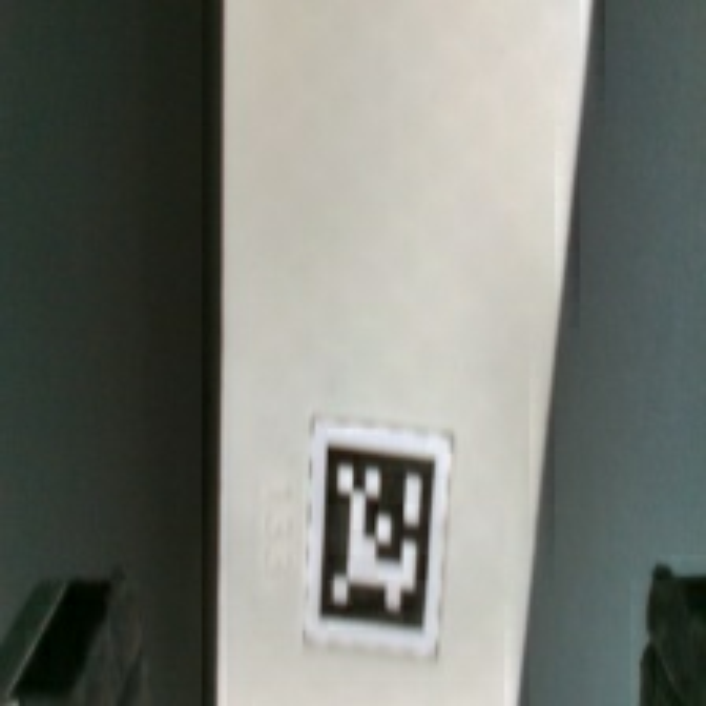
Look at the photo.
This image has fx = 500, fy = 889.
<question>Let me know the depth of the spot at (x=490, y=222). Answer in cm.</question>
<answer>8.7</answer>
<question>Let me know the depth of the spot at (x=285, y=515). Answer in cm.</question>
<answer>9.4</answer>
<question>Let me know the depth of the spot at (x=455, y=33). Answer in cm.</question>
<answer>8.3</answer>
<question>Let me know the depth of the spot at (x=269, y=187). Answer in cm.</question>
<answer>8.6</answer>
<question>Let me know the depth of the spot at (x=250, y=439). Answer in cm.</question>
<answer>9.2</answer>
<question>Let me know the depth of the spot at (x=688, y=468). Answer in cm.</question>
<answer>12.7</answer>
